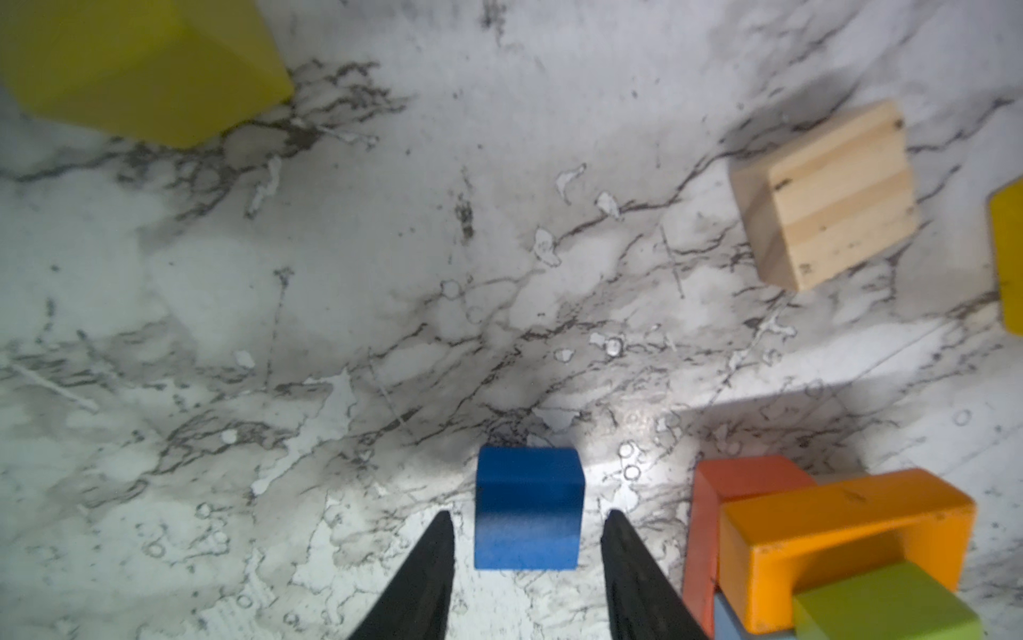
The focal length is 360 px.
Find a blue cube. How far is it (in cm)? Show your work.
Location: (530, 483)
Edges: (476, 507), (582, 510)
Apparent span = sqrt((582 - 476)^2 + (510 - 507)^2) = 106 px
Actual span: about 2.8 cm
Distance = focal length * actual span / apparent span = 360 * 2.8 / 106 = 9.5 cm
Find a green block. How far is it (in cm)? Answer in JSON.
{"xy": [893, 603], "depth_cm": 8.3}
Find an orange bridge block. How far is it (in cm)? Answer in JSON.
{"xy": [804, 538], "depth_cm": 8.7}
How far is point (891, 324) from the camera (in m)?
0.10
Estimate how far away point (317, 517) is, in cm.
11.2
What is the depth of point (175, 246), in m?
0.09
